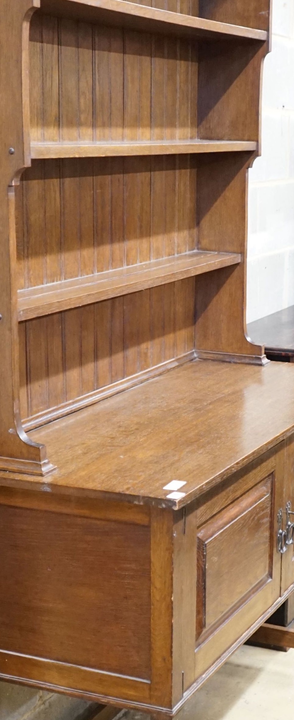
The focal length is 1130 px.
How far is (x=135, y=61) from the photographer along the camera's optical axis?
266 centimetres

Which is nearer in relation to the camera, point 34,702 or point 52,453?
point 52,453

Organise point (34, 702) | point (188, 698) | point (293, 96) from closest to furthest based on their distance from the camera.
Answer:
point (188, 698)
point (34, 702)
point (293, 96)

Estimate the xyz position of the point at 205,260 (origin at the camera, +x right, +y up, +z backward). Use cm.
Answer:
(15, 25, -286)

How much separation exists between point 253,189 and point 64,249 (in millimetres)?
1410

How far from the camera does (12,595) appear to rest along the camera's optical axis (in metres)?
2.15

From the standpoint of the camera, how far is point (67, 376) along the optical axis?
2479mm

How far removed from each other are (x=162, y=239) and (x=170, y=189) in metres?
0.13

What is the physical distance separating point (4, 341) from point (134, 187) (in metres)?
0.84

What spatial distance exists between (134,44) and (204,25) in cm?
21

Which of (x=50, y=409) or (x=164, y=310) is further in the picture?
(x=164, y=310)

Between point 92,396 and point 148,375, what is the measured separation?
0.31 metres

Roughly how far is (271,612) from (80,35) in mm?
1334

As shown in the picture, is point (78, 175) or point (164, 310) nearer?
point (78, 175)

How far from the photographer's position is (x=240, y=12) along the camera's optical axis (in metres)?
2.92

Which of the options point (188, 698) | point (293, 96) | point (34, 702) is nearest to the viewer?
point (188, 698)

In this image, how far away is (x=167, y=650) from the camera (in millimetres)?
1995

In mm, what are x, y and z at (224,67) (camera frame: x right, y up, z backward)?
(203, 767, -2974)

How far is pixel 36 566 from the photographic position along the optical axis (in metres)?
2.10

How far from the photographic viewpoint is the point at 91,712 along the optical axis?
2.87 meters

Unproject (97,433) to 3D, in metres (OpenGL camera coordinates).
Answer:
(-0.10, -0.15, -2.32)

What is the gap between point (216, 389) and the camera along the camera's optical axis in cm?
275

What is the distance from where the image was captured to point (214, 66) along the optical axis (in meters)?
2.99
